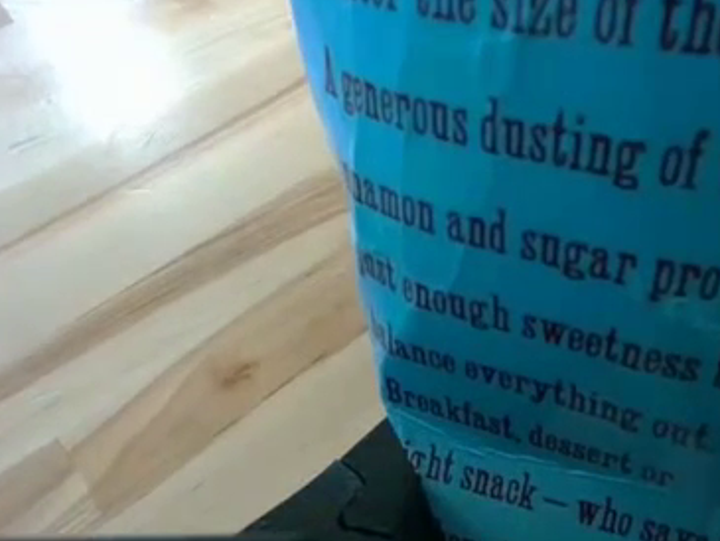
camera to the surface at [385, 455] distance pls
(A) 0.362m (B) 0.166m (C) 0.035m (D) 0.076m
D
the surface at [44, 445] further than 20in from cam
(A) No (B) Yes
A
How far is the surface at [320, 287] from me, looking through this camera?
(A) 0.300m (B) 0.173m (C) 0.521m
A
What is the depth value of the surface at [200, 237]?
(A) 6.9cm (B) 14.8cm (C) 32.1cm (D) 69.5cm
C
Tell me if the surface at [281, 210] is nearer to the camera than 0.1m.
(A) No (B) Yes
A
